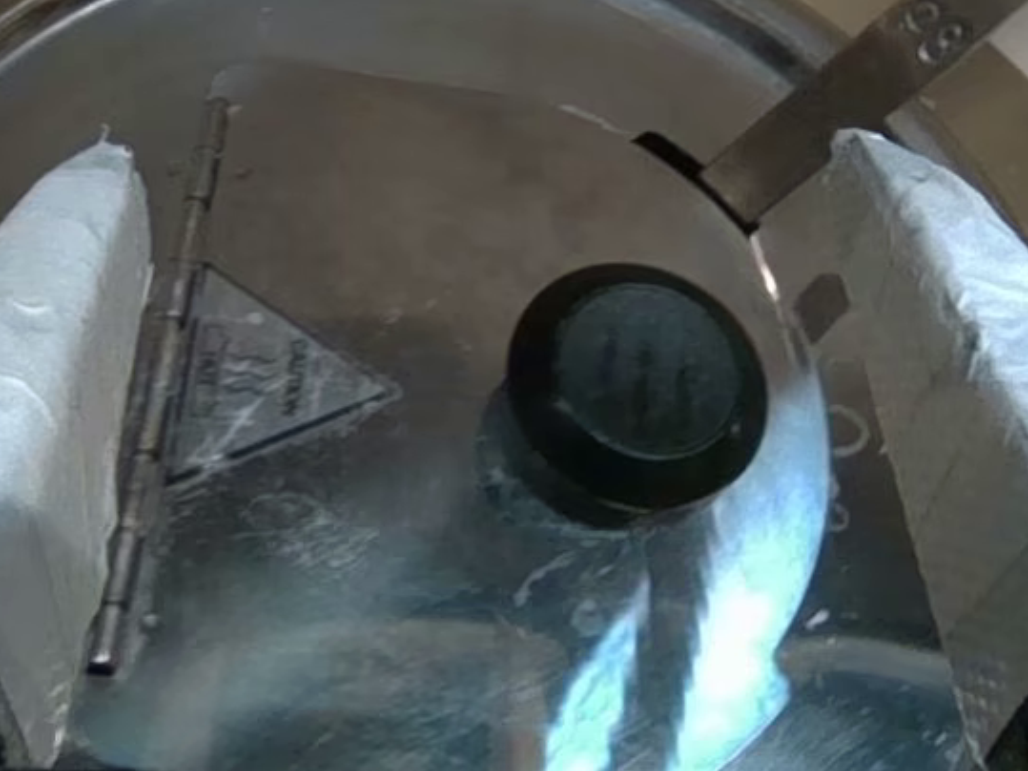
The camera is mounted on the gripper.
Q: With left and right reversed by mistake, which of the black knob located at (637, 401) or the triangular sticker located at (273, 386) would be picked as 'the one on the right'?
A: the triangular sticker
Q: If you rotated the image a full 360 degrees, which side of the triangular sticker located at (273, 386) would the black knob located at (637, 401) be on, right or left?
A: right
